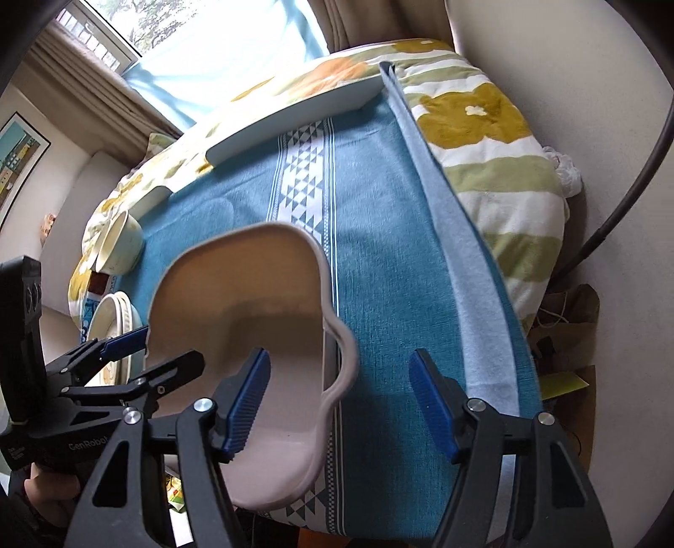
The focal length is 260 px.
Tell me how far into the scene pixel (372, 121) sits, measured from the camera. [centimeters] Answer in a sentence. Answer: Pixel (372, 121) is at a depth of 21.8 centimetres.
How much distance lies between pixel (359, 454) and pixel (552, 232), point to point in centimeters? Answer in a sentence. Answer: The segment joining pixel (359, 454) and pixel (552, 232) has a length of 39.0 centimetres.
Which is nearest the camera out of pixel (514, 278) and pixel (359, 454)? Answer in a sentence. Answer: Comparing pixel (514, 278) and pixel (359, 454), the smaller distance from the camera belongs to pixel (359, 454).
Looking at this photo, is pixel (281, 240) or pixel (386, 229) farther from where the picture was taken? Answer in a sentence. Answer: Of pixel (281, 240) and pixel (386, 229), the camera is farther from pixel (386, 229).
